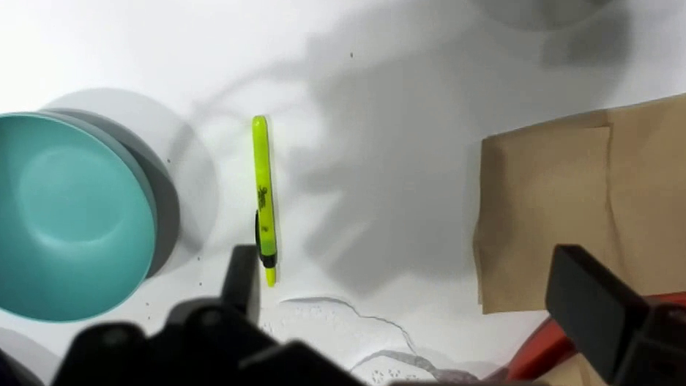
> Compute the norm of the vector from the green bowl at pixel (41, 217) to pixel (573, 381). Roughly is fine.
50cm.
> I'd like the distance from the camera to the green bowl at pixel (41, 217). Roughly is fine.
45cm.
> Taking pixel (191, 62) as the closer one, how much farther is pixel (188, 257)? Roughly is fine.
7cm.
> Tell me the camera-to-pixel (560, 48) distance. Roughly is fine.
46cm.
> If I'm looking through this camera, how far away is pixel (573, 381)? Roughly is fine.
50cm.
